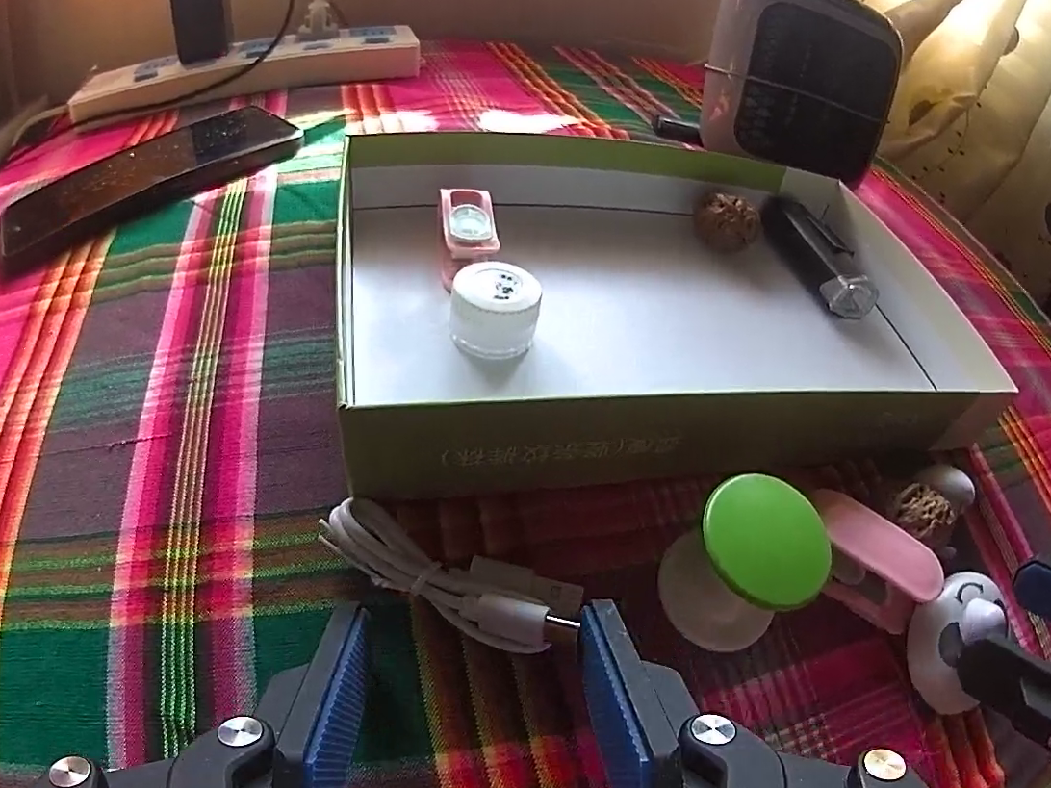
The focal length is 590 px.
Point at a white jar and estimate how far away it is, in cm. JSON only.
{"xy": [495, 310], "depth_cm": 16.4}
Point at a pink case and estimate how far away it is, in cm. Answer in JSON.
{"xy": [469, 228], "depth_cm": 18.4}
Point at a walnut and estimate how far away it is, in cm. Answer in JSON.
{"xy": [726, 221], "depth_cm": 21.7}
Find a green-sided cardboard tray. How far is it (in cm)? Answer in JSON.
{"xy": [628, 443], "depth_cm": 13.7}
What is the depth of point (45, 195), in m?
0.224
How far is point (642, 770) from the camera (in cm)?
7.1
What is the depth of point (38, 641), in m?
0.117
